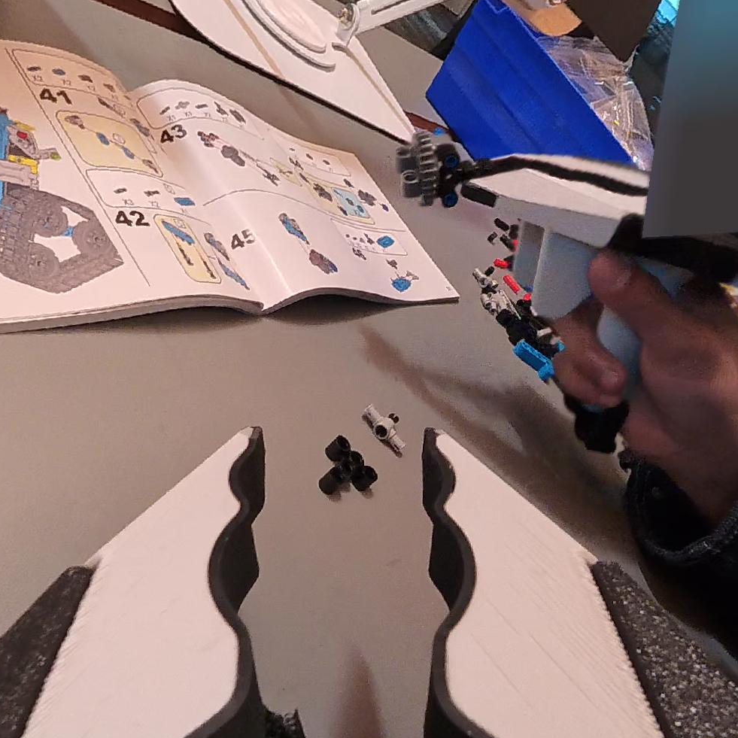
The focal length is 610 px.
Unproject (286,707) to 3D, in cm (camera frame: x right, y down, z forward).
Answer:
(-2.4, 9.9, 15.8)

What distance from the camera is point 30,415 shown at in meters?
0.172

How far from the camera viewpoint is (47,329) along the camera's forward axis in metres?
0.197

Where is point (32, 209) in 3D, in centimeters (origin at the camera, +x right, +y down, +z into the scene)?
(-11.4, -5.0, 21.7)

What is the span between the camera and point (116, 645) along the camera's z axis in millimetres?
72

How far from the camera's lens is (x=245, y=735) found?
0.064m

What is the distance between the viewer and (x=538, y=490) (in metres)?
0.334

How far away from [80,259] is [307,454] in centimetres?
10.3

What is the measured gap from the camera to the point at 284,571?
19.0 cm

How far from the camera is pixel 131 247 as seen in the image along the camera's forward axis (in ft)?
0.754

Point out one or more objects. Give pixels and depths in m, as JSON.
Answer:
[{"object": "blue bin", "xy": [514, 98], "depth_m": 0.622}, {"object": "grey table", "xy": [22, 396], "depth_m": 0.175}, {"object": "white stand", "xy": [296, 5], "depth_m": 0.535}]

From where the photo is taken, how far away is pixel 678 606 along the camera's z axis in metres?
0.362
